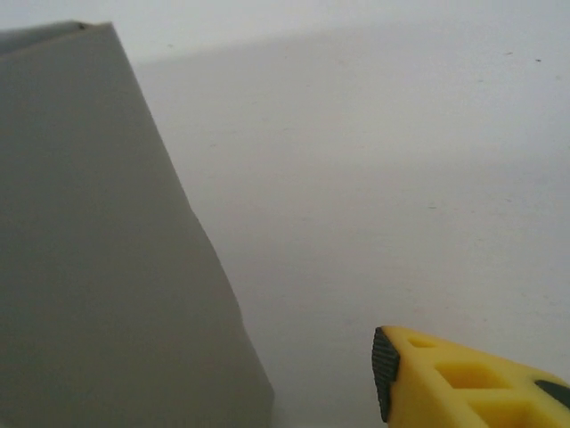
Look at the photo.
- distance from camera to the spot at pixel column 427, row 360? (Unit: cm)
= 7.1
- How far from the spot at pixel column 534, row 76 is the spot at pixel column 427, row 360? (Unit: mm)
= 101
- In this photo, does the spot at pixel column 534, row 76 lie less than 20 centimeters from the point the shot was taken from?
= yes
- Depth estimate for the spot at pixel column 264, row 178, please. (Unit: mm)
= 132
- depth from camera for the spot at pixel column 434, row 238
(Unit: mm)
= 109
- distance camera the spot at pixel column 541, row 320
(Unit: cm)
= 9.5
